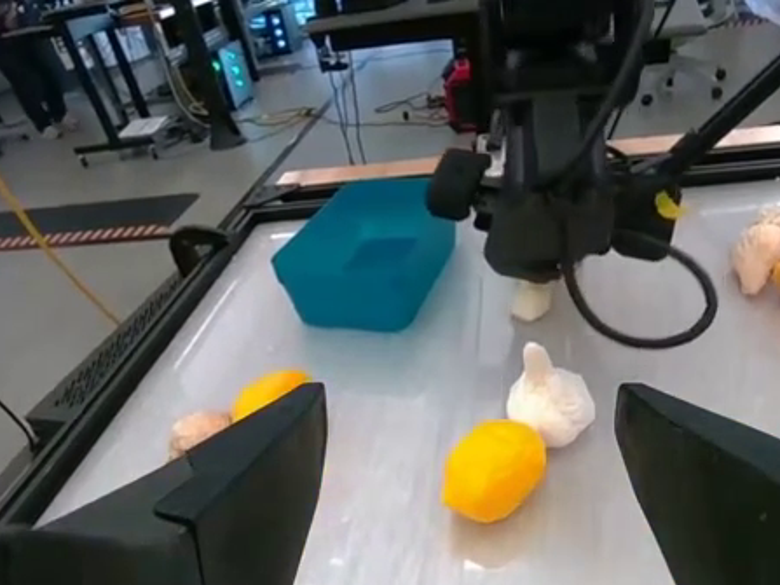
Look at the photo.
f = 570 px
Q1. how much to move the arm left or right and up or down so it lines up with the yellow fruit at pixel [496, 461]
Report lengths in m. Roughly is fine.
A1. right: 0.03, then down: 0.12

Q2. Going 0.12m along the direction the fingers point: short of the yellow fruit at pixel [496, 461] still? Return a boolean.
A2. True

